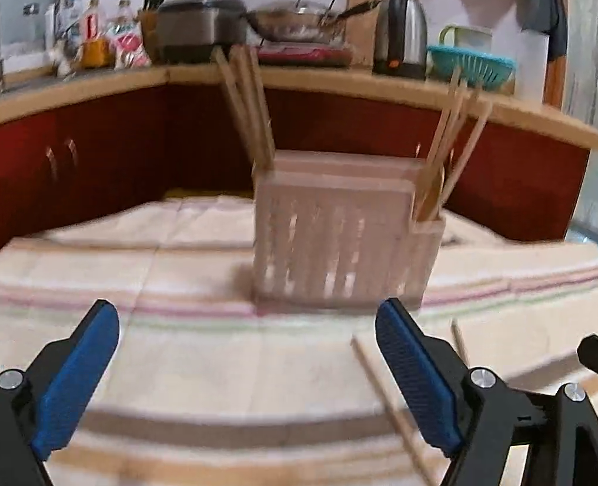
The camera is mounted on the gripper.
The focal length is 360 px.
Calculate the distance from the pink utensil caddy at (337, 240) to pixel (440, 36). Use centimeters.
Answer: About 91.8 cm
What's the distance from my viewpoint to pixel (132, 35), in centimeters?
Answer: About 99.0 cm
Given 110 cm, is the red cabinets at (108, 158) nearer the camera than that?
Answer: Yes
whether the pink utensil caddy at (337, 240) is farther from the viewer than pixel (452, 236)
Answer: No
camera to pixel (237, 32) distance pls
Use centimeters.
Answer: About 101.4 cm
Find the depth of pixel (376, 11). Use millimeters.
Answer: About 1041 mm
